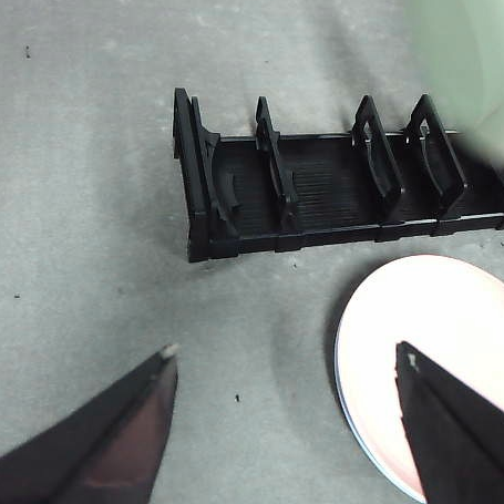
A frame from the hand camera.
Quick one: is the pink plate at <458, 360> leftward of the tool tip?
no
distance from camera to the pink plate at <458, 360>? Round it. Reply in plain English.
Close to 0.43 m.
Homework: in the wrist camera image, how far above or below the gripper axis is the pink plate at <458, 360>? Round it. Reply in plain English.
Looks like 0.18 m down.
